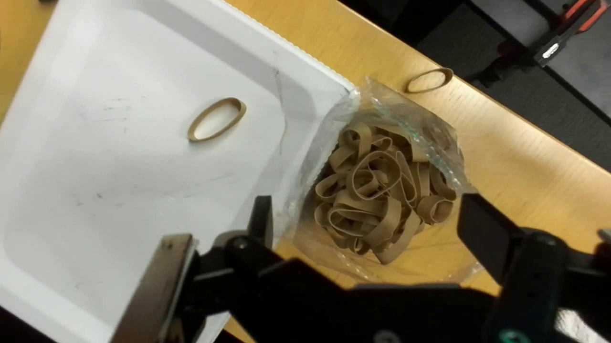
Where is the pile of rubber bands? The pile of rubber bands is in the clear plastic bag.
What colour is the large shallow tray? White
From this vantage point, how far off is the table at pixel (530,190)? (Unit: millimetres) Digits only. 445
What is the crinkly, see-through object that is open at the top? A plastic bag
